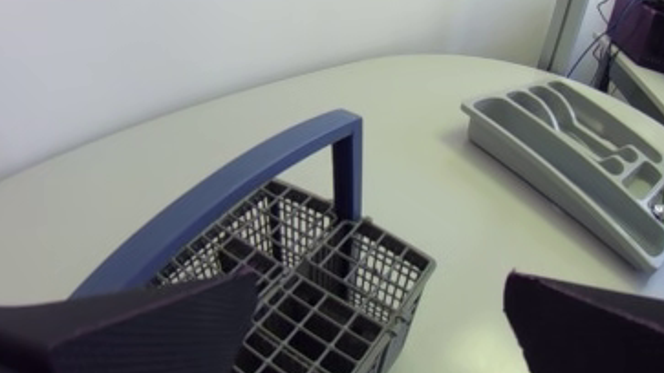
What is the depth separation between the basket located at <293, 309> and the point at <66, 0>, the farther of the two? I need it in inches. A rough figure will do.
8 inches
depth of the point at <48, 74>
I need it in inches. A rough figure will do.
19 inches
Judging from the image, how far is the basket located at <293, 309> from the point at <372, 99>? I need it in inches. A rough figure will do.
20 inches
